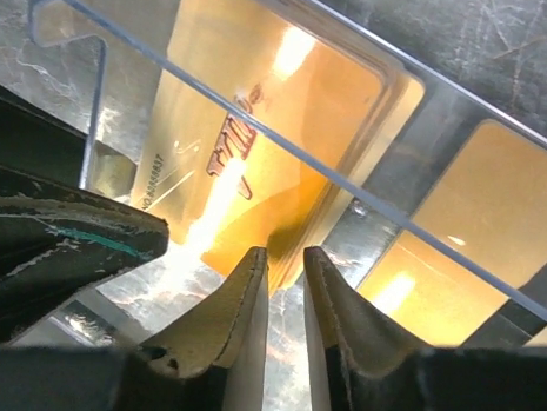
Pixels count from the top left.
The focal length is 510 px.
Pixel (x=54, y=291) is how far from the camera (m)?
Around 0.139 m
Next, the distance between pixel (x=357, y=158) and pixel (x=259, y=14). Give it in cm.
Around 4.3 cm
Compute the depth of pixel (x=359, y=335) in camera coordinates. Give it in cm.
Around 8.3 cm
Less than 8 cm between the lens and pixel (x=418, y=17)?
No
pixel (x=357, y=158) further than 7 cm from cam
Yes
